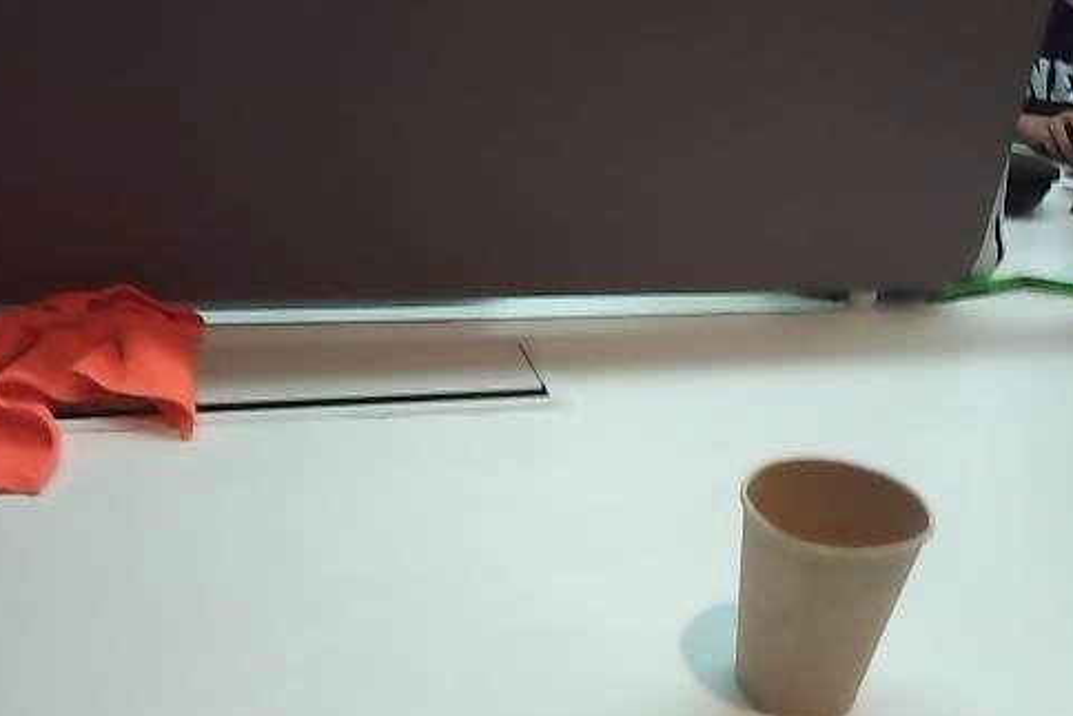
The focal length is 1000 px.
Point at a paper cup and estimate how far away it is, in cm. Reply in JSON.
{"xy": [834, 530], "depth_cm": 42.6}
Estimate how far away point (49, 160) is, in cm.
61.2
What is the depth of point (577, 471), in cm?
57.4
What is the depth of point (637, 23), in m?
0.677
